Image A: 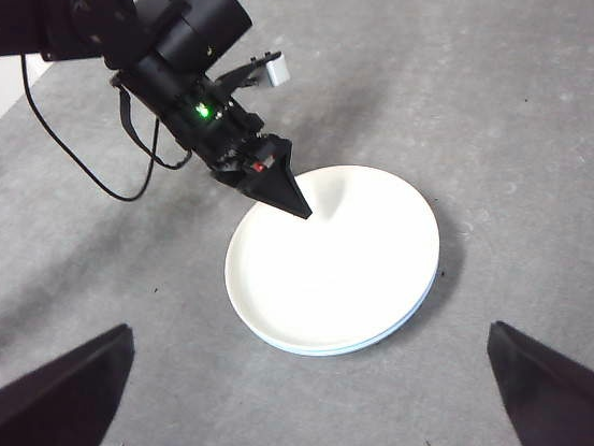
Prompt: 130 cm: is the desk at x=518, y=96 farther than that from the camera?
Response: No

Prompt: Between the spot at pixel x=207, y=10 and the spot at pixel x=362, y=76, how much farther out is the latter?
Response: 27.3 cm

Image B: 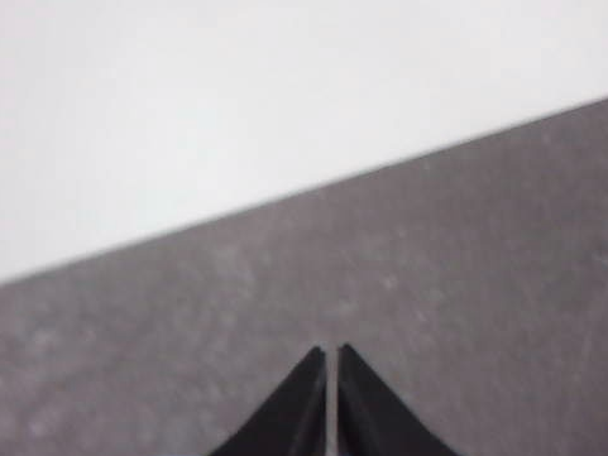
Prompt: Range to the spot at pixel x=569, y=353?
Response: 35.7 cm

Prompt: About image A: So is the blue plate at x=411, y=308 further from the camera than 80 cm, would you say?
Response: No

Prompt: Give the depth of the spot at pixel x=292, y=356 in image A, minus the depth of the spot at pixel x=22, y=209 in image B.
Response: -38.8 cm

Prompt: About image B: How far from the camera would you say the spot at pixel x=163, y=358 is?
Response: 52.4 cm

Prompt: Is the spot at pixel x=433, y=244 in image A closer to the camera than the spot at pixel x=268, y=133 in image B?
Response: Yes

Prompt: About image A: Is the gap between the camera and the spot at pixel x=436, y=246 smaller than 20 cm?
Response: No

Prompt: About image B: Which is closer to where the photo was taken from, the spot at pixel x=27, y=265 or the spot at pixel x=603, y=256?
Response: The spot at pixel x=603, y=256

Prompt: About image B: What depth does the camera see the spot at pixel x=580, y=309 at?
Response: 38.7 cm

